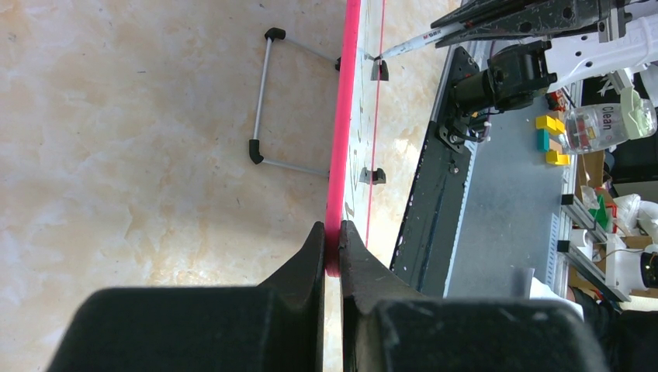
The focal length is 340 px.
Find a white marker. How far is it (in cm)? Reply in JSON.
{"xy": [439, 32], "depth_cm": 28.5}
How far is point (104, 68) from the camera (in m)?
0.278
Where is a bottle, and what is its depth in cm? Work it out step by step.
Pixel: (604, 124)
Edges: (600, 104), (613, 145)
Size in pixels = sqrt((613 - 600)^2 + (145 - 104)^2) = 43 px
True size: about 10.6 cm
Depth = focal length * true size / size in pixels = 340 * 10.6 / 43 = 83.8 cm
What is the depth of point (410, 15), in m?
0.543
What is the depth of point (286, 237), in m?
0.367
